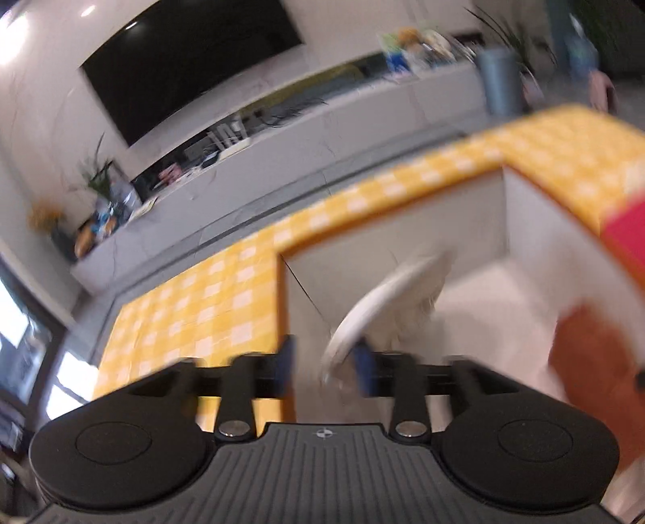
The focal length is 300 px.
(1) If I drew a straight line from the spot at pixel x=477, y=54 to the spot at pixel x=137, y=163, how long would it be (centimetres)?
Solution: About 215 centimetres.
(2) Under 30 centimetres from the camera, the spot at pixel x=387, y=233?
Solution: Yep.
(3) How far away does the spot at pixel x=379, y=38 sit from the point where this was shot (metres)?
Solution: About 1.36 metres.
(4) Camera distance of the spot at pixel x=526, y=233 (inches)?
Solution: About 8 inches.
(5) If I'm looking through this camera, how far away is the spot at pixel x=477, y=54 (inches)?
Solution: About 46 inches.
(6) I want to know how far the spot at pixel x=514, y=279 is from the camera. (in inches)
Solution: About 10 inches.
